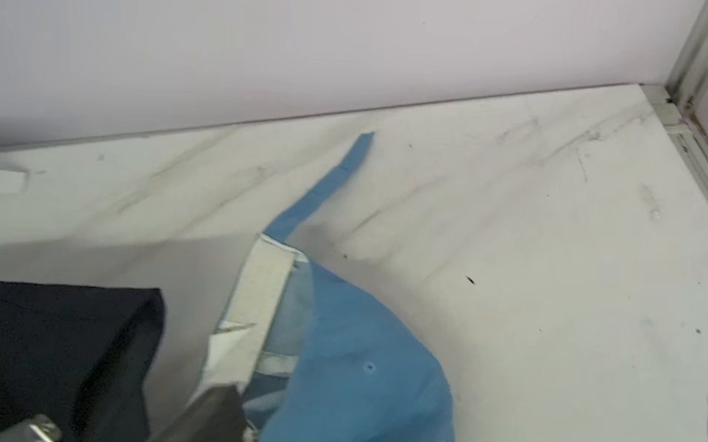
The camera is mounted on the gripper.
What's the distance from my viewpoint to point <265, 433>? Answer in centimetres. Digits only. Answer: 31.2
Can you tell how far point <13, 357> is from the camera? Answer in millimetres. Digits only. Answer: 338
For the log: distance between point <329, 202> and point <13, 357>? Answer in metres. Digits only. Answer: 0.208
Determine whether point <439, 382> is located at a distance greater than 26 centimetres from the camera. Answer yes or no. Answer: Yes.
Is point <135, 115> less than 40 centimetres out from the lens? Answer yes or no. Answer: No.
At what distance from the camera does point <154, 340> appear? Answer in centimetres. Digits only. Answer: 34.0
